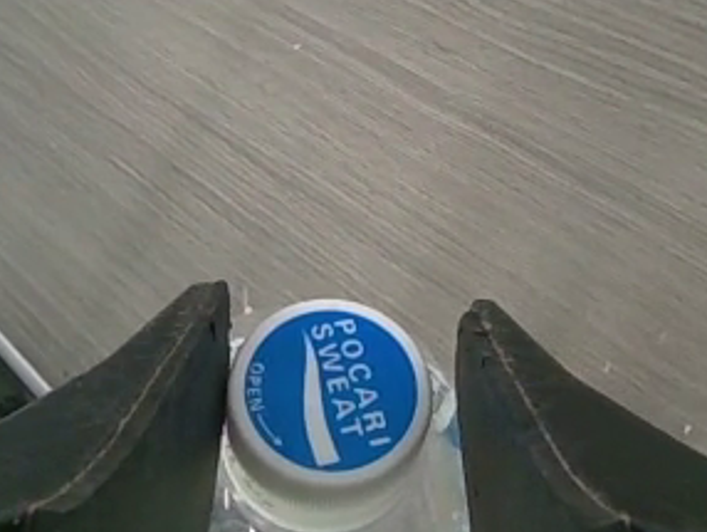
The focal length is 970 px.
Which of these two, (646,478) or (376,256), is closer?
(646,478)

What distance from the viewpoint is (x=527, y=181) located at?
1.227ft

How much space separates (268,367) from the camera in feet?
0.452

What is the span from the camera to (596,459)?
0.281ft

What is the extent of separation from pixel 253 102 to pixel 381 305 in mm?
121

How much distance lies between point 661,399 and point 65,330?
0.306 metres

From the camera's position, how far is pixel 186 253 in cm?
46.6

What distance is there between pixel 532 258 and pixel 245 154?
0.501ft

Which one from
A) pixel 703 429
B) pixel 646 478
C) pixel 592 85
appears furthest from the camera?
pixel 592 85

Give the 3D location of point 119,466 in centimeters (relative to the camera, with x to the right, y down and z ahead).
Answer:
(-2.0, 1.7, 8.6)

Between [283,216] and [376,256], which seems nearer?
[376,256]

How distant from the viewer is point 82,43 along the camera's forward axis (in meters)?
0.524

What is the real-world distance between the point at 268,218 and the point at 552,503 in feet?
1.212

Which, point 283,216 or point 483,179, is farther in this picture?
point 283,216

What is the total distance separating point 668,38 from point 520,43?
59mm

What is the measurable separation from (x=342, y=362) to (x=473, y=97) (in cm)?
27.0

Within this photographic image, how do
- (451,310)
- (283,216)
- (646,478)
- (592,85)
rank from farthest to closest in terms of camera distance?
1. (283,216)
2. (451,310)
3. (592,85)
4. (646,478)

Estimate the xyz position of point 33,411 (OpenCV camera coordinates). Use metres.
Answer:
(-0.032, 0.014, 0.098)

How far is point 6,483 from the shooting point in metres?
0.078

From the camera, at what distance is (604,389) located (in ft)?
1.151

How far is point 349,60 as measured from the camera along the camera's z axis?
1.396 feet

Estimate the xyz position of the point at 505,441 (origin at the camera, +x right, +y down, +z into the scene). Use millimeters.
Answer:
(16, 18, 102)

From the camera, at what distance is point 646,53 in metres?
0.353
